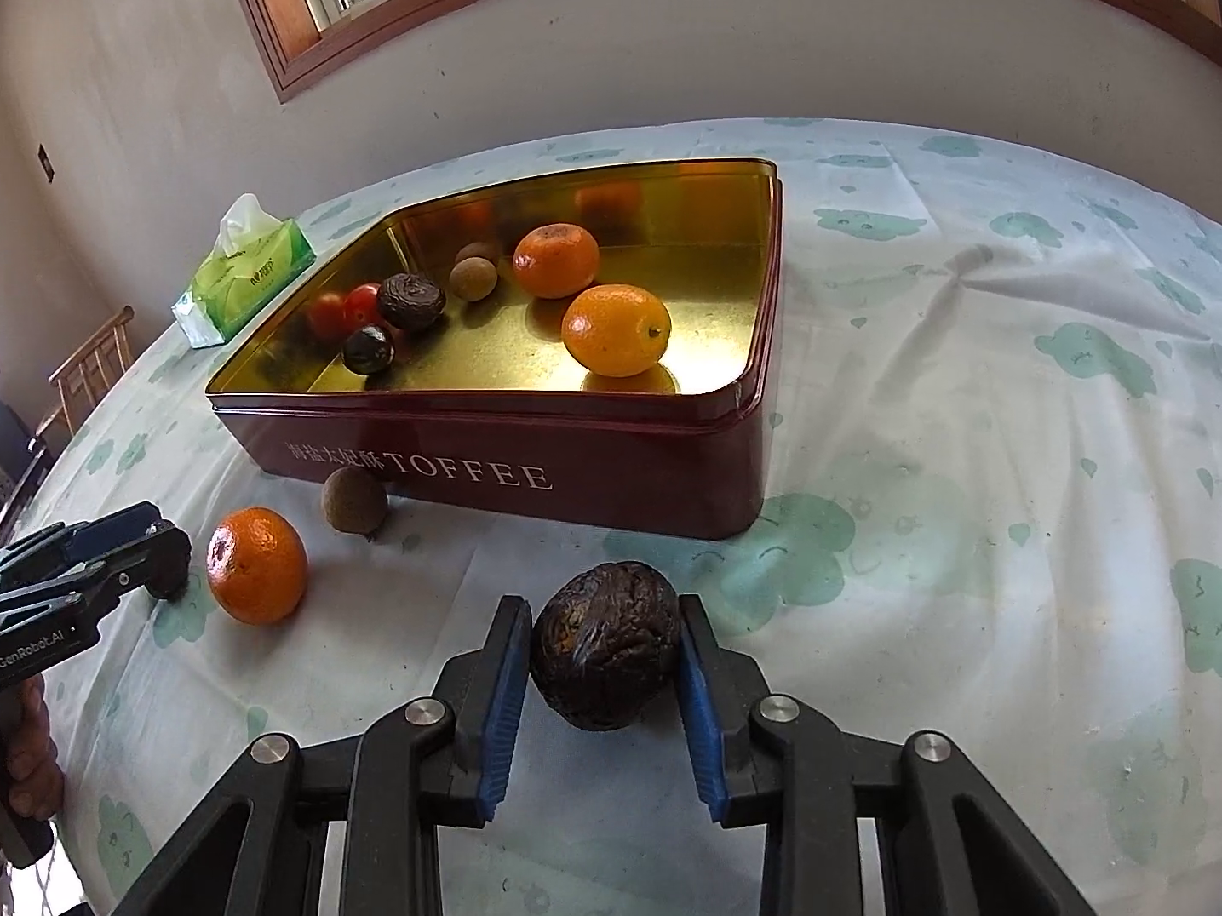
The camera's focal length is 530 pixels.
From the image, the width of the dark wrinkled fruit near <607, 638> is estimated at 3.6 cm.
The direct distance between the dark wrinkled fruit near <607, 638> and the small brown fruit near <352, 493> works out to 11.1 cm.
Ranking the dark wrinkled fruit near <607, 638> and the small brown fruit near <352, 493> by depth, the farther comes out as the small brown fruit.
